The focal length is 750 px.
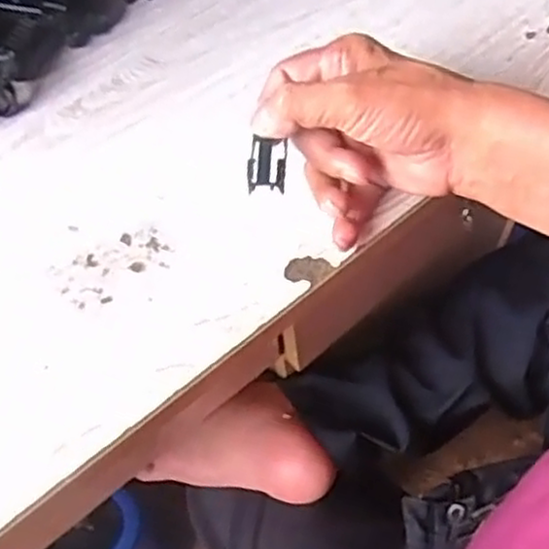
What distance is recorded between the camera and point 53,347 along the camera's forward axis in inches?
16.63

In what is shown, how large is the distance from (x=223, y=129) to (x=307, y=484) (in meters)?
0.26

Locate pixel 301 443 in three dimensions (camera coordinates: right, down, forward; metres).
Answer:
(0.021, 0.128, 0.566)

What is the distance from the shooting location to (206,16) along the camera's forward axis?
536mm

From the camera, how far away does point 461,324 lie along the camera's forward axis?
1.997 ft

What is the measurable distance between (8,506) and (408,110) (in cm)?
28.0

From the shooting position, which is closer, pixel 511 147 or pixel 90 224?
pixel 511 147

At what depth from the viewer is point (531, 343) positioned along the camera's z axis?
0.60m

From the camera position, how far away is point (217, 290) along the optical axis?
432 mm

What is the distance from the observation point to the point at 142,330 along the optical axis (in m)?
0.42

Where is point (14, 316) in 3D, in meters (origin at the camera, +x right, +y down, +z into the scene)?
(-0.144, 0.024, 0.432)

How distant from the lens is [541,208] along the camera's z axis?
38.6 cm

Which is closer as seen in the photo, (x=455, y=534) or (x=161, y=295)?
(x=161, y=295)

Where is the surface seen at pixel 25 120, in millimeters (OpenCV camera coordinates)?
(-158, -99, 499)

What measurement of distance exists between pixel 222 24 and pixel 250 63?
4.6 cm

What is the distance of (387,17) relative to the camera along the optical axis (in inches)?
20.60

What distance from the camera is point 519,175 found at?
14.87 inches

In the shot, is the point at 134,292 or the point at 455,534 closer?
the point at 134,292

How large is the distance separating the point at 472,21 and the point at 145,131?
23.5 cm

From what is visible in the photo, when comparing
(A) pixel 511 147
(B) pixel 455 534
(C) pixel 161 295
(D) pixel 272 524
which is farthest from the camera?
(D) pixel 272 524

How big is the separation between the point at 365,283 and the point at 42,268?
0.26 metres

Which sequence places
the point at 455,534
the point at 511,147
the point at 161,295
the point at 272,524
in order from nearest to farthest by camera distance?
the point at 511,147 → the point at 161,295 → the point at 455,534 → the point at 272,524

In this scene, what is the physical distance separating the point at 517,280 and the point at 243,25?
0.967 feet
